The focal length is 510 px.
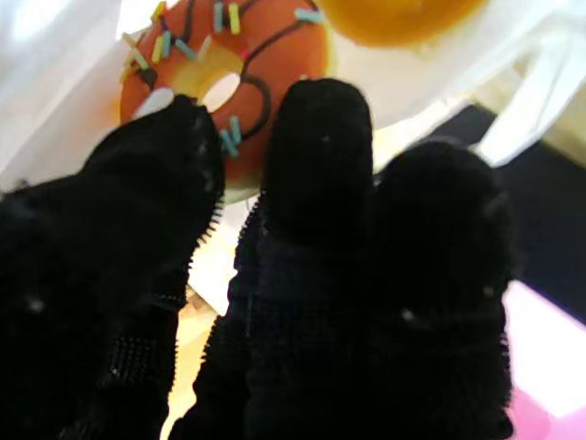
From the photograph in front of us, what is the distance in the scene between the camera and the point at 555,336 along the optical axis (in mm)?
279

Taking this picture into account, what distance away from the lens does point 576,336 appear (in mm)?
272

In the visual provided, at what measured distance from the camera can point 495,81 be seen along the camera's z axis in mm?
242

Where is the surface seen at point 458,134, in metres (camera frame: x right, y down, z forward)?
(0.067, -0.035, 0.240)

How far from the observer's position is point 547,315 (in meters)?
0.277

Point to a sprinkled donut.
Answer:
[228, 59]

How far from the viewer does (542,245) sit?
0.201 m

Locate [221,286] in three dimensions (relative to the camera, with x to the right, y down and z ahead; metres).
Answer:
(-0.068, 0.062, 0.476)

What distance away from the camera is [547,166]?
23.2cm

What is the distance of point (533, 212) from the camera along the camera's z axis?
21.1 cm

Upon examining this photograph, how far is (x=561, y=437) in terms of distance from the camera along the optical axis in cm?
27.1
